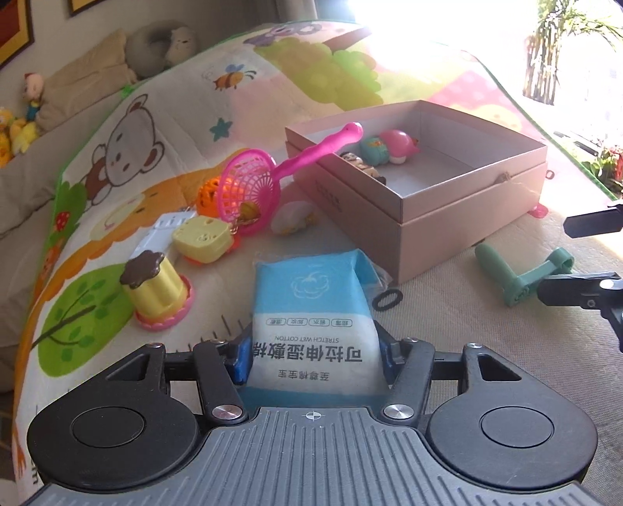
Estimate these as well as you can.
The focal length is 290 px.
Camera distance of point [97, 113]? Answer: 30.9 in.
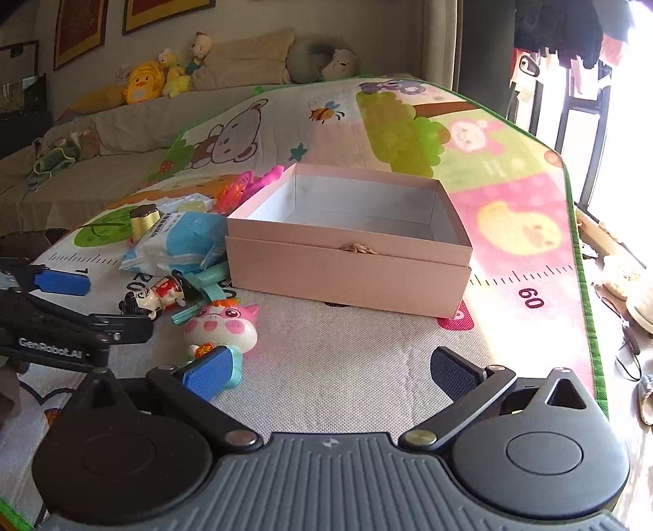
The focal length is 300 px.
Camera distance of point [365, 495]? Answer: 1.6 in.
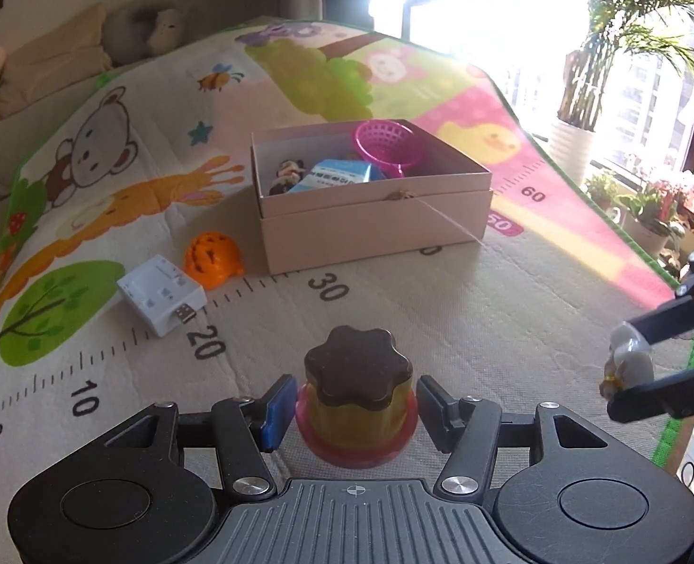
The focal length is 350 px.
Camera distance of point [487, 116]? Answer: 20.1 in.
